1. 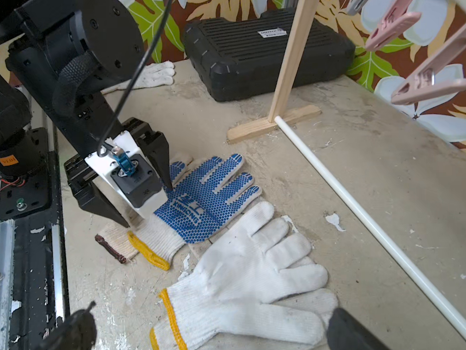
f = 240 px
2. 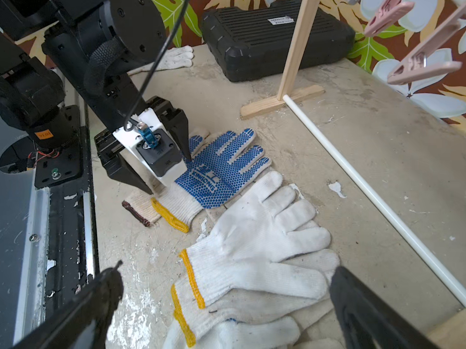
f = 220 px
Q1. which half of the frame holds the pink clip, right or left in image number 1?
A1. right

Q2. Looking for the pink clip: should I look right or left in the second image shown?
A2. right

